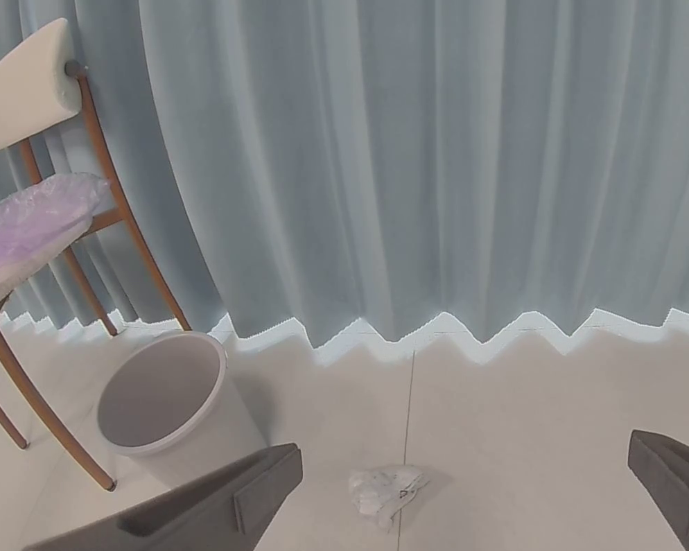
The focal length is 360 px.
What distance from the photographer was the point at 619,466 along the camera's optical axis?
434mm

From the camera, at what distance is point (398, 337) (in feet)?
2.56

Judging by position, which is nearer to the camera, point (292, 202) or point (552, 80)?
point (552, 80)

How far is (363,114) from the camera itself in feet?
1.76

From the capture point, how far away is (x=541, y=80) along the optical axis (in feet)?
1.48

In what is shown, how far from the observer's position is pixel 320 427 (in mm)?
684

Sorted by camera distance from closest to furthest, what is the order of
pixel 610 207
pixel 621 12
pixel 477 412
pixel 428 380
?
pixel 621 12
pixel 610 207
pixel 477 412
pixel 428 380

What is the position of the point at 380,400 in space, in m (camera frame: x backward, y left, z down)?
(-0.702, -0.064, 0.249)

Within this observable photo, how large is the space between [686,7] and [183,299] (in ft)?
3.86

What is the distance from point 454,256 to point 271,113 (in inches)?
17.07

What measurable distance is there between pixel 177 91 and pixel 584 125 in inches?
28.37

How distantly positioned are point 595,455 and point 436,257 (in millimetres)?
490

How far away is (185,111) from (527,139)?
61.8 centimetres

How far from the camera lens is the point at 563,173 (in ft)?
1.72

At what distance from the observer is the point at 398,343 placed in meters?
0.82

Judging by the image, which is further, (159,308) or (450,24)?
(159,308)

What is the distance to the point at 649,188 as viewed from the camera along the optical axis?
483 millimetres

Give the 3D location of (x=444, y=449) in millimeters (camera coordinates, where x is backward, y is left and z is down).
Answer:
(-577, -160, 308)

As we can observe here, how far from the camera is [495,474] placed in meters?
0.51

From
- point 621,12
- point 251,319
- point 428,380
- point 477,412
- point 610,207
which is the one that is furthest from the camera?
point 251,319

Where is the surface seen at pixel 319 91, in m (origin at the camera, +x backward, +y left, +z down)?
(-0.615, 0.059, -0.322)

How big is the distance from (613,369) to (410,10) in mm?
779

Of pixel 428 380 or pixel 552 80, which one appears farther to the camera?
pixel 428 380
